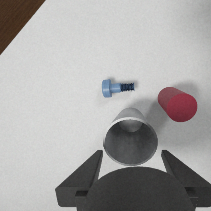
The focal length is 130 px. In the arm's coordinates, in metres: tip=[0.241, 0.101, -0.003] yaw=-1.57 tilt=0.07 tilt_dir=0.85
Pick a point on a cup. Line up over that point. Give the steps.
Cup: pixel (130, 138)
Spot straight below the gripper: (132, 126)
Offset right in the image: about -0.003 m
Offset up in the image: about -0.014 m
Image right, in the arm's axes = (cos(yaw), sin(yaw)) = (cos(-1.57), sin(-1.57)) = (0.001, -1.000)
Image up, in the arm's axes = (-sin(yaw), cos(yaw)) = (1.000, 0.001)
Move = offset right * image right + offset up * image up = -0.003 * (0.001, -1.000) + (-0.014) * (1.000, 0.001) = (-0.014, 0.003) m
New position = tip + move = (0.241, 0.101) + (-0.014, 0.003) = (0.227, 0.104) m
Length of the move = sqrt((-0.014)^2 + 0.003^2) = 0.014 m
Lined up already (within 0.02 m)? 0.014 < 0.02, so yes
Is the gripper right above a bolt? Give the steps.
Bolt: pixel (115, 87)
Spot straight below the gripper: (132, 126)
Offset right in the image: about -0.029 m
Offset up in the image: about 0.077 m
Image right, in the arm's axes = (cos(yaw), sin(yaw)) = (cos(-1.57), sin(-1.57)) = (0.001, -1.000)
Image up, in the arm's axes = (-sin(yaw), cos(yaw)) = (1.000, 0.001)
Move = offset right * image right + offset up * image up = -0.029 * (0.001, -1.000) + 0.077 * (1.000, 0.001) = (0.077, 0.029) m
New position = tip + move = (0.241, 0.101) + (0.077, 0.029) = (0.318, 0.130) m
Length of the move = sqrt(0.077^2 + 0.029^2) = 0.082 m
Lined up (within 0.02 m)? 0.082 >= 0.02, so no
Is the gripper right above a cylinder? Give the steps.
Cylinder: pixel (177, 104)
Spot straight below the gripper: (132, 126)
Offset right in the image: about 0.059 m
Offset up in the image: about 0.061 m
Image right, in the arm's axes = (cos(yaw), sin(yaw)) = (cos(-1.57), sin(-1.57)) = (0.001, -1.000)
Image up, in the arm's axes = (-sin(yaw), cos(yaw)) = (1.000, 0.001)
Move = offset right * image right + offset up * image up = 0.059 * (0.001, -1.000) + 0.061 * (1.000, 0.001) = (0.061, -0.059) m
New position = tip + move = (0.241, 0.101) + (0.061, -0.059) = (0.302, 0.042) m
Length of the move = sqrt(0.061^2 + (-0.059)^2) = 0.085 m
Lined up (within 0.02 m)? 0.085 >= 0.02, so no
